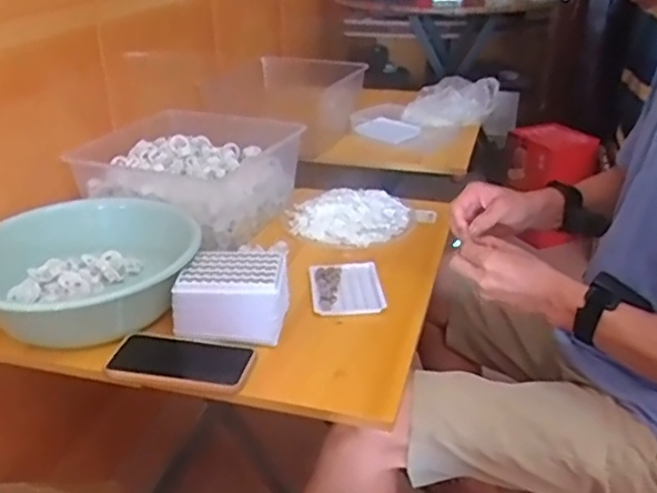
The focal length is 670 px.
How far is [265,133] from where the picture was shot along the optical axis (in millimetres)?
1162

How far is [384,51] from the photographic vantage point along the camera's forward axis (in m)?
2.41

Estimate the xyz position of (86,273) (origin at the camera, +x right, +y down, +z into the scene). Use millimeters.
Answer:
(-344, 39, 954)

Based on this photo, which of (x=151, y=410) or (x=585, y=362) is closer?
(x=585, y=362)

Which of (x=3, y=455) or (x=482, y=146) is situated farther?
(x=482, y=146)

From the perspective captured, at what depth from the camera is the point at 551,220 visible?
966 millimetres

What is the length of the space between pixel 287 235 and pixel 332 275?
15.2 centimetres

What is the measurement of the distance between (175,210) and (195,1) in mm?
695

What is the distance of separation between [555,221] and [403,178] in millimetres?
499

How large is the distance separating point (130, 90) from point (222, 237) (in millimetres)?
684

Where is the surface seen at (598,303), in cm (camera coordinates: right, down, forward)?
(30.4, 6.4, 75.9)

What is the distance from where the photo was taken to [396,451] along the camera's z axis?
806 millimetres

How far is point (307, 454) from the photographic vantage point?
1.03m

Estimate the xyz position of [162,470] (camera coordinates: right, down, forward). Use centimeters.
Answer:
(-27.8, 37.5, 112.8)

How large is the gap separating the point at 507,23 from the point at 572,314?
153.1 centimetres

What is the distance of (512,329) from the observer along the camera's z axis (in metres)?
1.03

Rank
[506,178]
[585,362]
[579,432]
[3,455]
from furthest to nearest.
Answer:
[506,178] → [3,455] → [585,362] → [579,432]

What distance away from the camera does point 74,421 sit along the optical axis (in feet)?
3.52

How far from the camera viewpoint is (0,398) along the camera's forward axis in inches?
40.58

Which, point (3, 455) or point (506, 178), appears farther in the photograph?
point (506, 178)

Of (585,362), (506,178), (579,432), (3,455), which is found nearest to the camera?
(579,432)

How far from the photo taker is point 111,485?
3.193 ft

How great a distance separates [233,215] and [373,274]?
0.23 metres
